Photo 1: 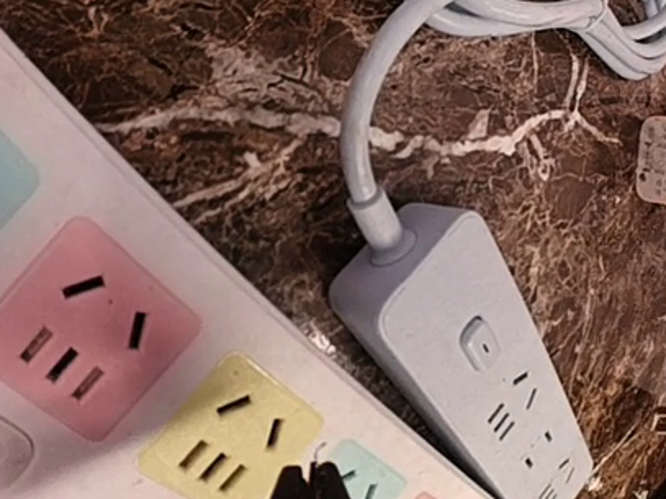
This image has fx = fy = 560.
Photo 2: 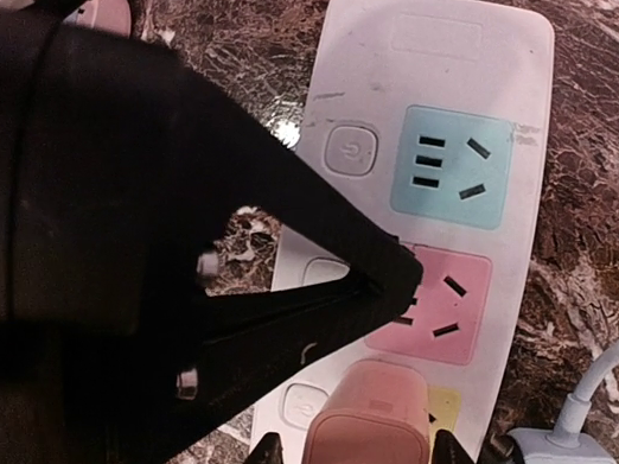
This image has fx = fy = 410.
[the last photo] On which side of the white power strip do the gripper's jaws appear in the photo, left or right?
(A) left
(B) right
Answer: (A)
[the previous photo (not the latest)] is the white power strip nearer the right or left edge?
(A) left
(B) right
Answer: (A)
